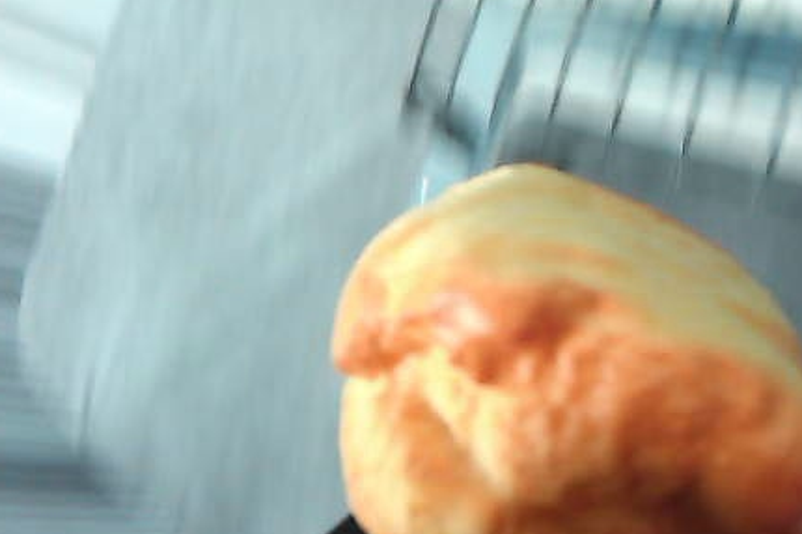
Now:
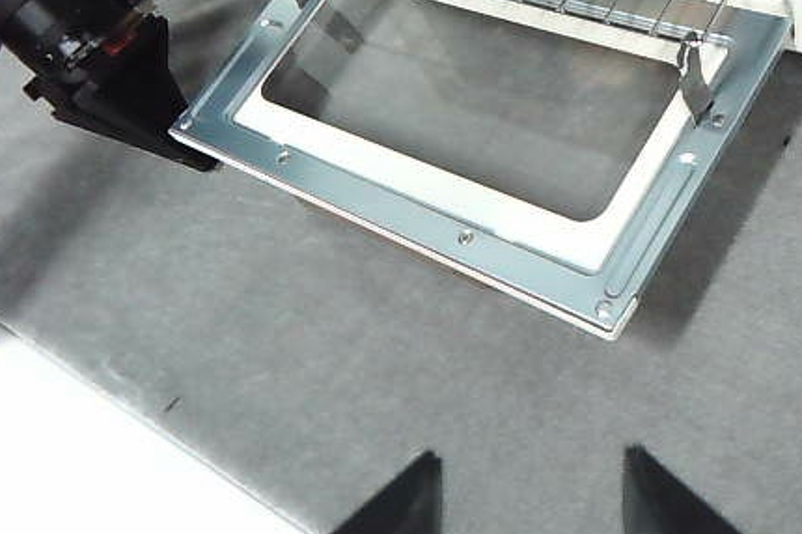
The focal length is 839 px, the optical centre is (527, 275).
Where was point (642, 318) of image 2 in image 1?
out of view
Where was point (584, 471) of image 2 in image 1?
out of view
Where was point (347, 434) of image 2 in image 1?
out of view
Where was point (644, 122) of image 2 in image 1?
out of view
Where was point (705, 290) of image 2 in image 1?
out of view
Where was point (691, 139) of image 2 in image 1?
out of view
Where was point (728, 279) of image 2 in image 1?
out of view
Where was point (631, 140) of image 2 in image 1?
out of view
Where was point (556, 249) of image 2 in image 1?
out of view
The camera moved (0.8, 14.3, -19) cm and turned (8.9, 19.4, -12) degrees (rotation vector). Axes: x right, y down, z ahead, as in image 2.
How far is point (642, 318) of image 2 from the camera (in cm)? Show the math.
Match in image 1: out of view, so can't triangulate
Depth ≈ 37.3 cm
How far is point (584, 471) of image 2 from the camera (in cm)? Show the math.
Match in image 1: out of view, so can't triangulate
Depth ≈ 35.0 cm
